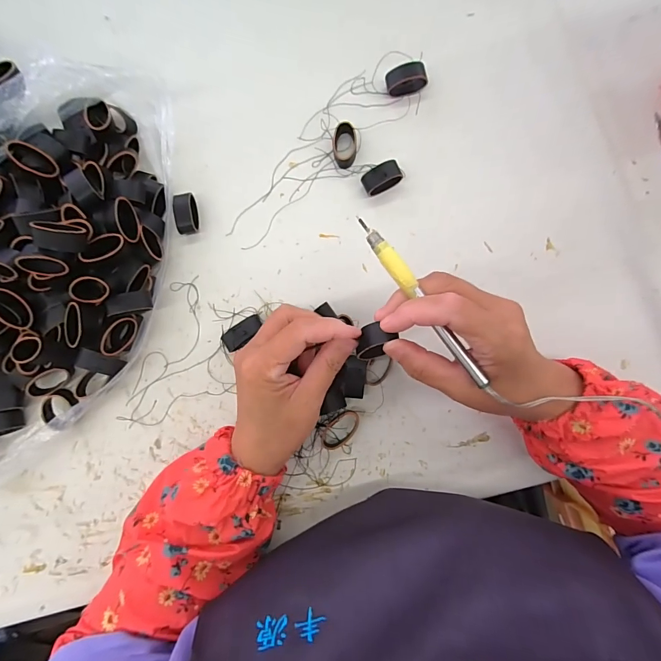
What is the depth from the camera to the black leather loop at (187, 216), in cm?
37.3
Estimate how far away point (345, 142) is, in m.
0.360
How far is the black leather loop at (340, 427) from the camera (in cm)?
34.0
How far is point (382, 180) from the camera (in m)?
0.344
